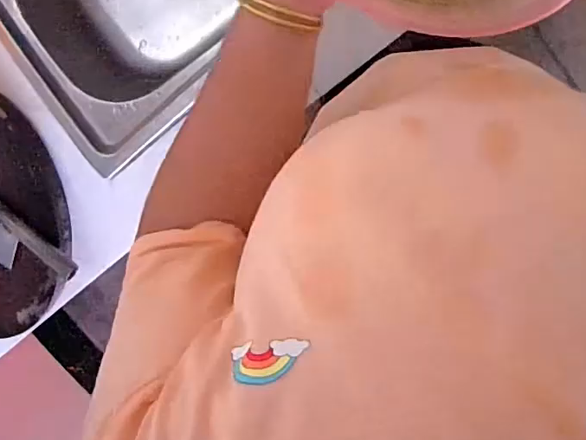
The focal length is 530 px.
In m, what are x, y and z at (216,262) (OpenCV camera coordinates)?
(-0.046, 0.026, 0.320)

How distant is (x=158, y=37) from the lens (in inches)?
29.07

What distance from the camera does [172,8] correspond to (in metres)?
0.724

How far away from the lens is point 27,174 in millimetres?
608

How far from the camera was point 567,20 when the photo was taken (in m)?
1.264

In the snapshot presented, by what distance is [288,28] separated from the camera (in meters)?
0.356

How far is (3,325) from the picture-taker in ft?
2.336

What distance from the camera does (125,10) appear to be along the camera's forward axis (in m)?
0.721

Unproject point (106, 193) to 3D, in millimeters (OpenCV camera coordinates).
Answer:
(-233, -30, 636)

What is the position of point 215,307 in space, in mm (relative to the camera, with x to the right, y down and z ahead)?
(-41, 47, 280)

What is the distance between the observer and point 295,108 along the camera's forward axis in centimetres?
37.6

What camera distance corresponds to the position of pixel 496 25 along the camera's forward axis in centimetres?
42.3
